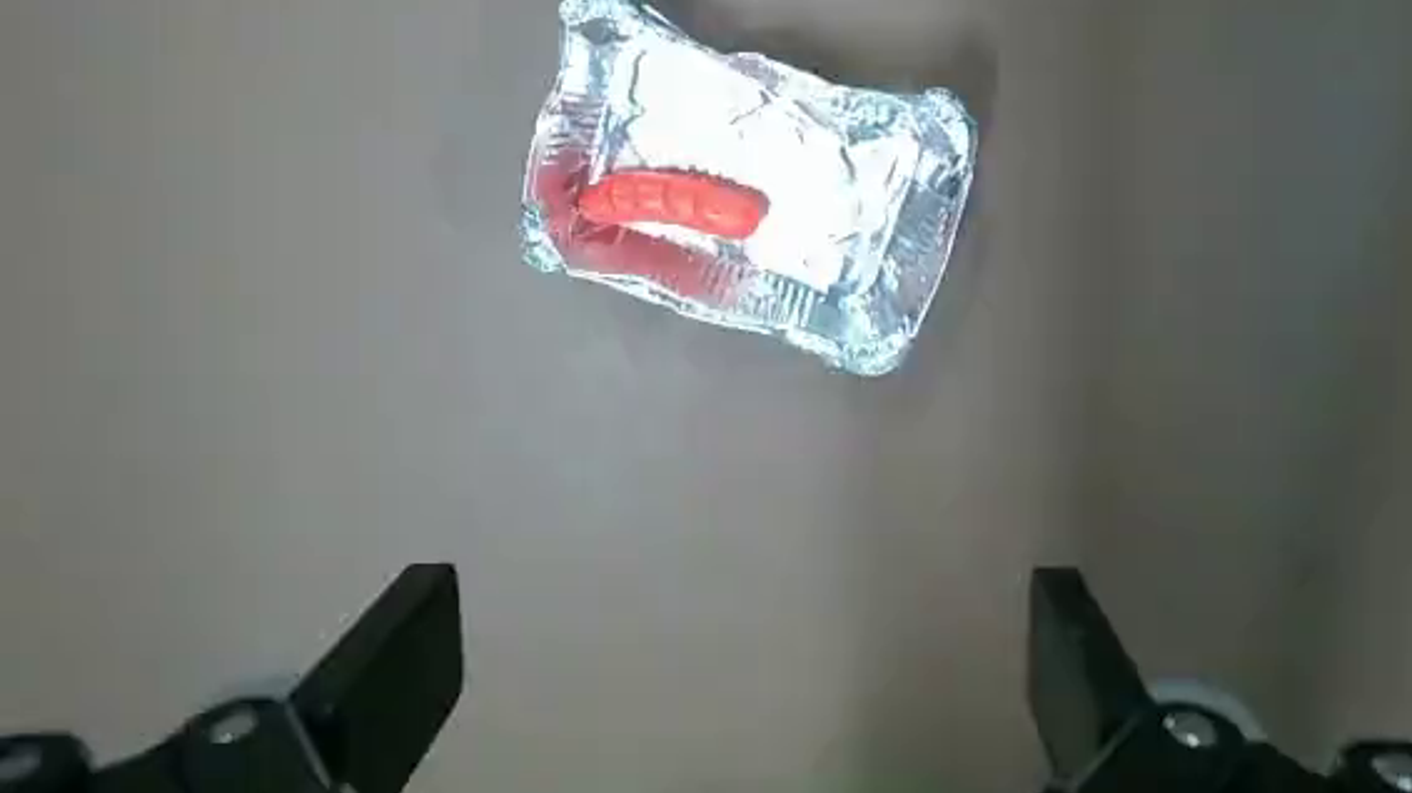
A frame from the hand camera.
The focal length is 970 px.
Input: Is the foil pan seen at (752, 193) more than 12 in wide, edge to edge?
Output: no
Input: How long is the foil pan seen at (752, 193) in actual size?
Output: 9.0 in
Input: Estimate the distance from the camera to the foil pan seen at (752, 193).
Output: 21.1 in
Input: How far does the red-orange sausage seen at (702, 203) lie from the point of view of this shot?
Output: 21.0 in
